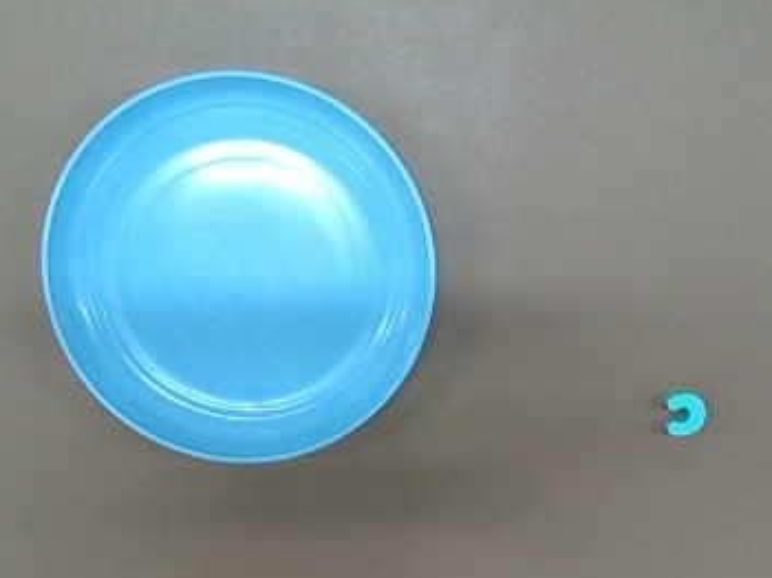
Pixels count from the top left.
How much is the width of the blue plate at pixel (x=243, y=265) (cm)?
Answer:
19.7cm.
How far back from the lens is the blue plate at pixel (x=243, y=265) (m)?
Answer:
0.453m.
